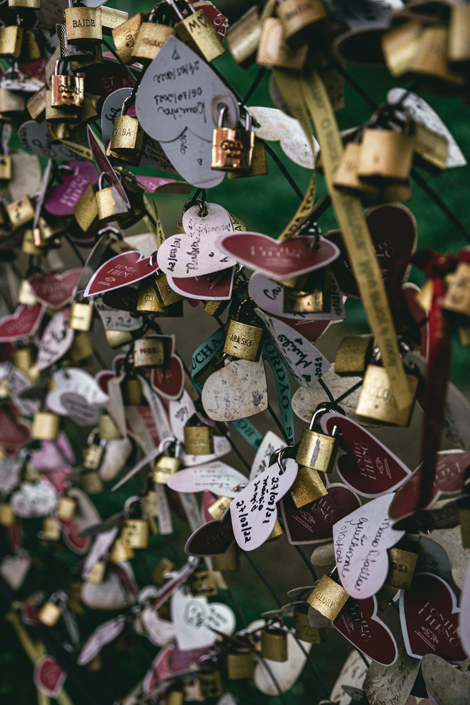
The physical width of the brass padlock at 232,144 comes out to 1.0 inches.
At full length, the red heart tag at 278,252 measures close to 2.8 inches.
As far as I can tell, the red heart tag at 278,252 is 20.4 inches from the camera.
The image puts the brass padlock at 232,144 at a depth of 21.3 inches.
